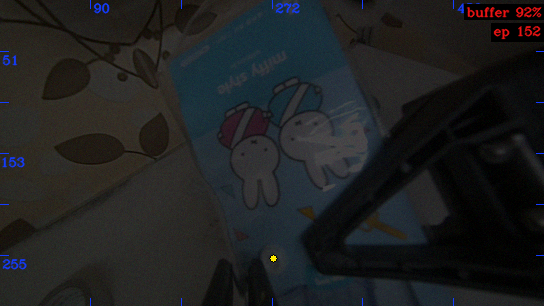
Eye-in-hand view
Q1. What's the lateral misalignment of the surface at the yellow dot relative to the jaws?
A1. right: 0.015 m

